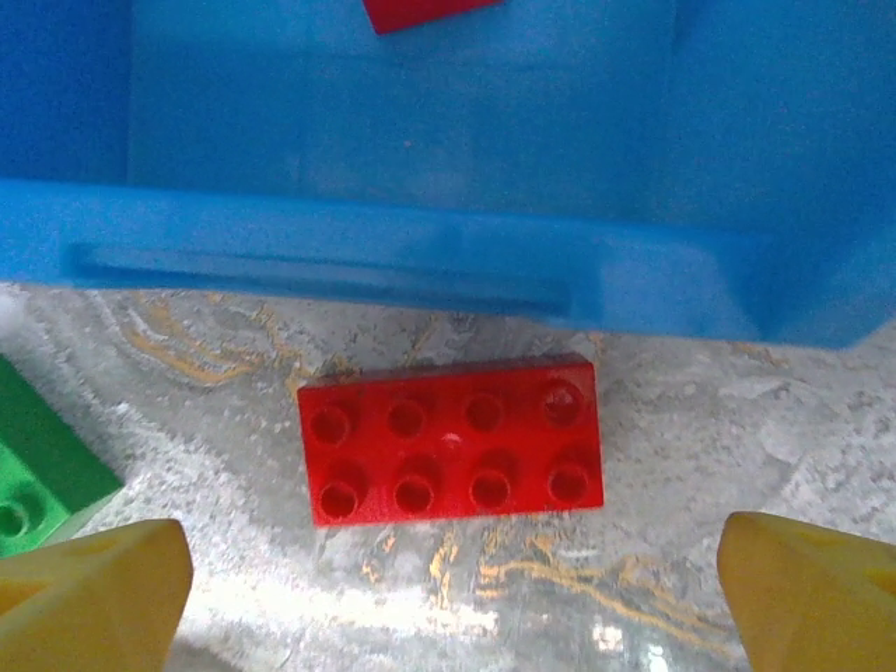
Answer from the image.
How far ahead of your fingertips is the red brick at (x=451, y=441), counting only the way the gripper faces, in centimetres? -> 2.9 centimetres
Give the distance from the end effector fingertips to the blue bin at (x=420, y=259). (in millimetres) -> 49 millimetres
